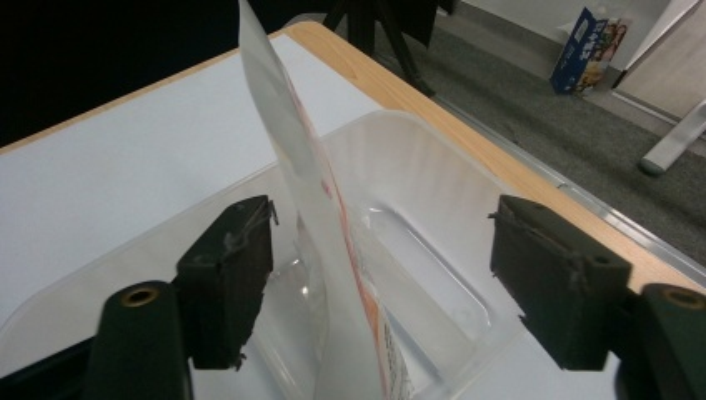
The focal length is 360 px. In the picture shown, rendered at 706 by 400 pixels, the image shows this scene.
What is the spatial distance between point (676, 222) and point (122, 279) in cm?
138.3

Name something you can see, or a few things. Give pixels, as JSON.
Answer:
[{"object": "clear tub", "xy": [432, 182]}, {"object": "pouch", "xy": [322, 225]}]

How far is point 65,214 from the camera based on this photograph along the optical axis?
0.295m

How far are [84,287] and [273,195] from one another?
4.01 inches

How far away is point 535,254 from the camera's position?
0.261 feet

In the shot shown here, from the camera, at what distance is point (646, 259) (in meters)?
0.287

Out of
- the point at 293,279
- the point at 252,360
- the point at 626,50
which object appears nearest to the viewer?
the point at 252,360

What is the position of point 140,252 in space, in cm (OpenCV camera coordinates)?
(-10.6, 2.6, 17.9)

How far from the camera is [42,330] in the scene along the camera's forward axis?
0.163 metres

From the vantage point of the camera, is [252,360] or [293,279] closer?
[252,360]

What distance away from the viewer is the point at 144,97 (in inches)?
14.83

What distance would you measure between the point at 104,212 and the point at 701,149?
66.06 inches

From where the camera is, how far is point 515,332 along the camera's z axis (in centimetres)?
23.7

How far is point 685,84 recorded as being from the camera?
1.393 m

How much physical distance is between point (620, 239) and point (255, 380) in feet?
0.992

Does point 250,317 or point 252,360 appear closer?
point 250,317

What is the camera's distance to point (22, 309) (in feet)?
0.515

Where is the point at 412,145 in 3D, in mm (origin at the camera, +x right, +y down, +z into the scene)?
(39, -35, 235)
